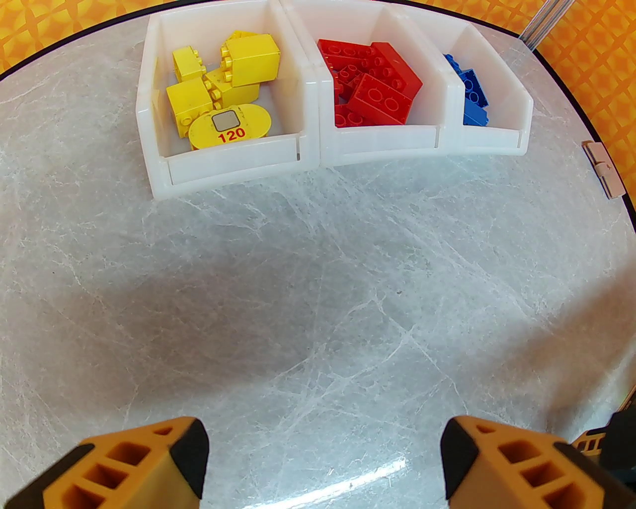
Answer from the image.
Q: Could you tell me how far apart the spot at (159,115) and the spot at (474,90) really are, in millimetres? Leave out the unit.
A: 325
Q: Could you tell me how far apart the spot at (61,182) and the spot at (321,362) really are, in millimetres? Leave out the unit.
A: 272
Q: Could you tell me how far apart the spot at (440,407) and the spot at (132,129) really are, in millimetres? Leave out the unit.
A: 352
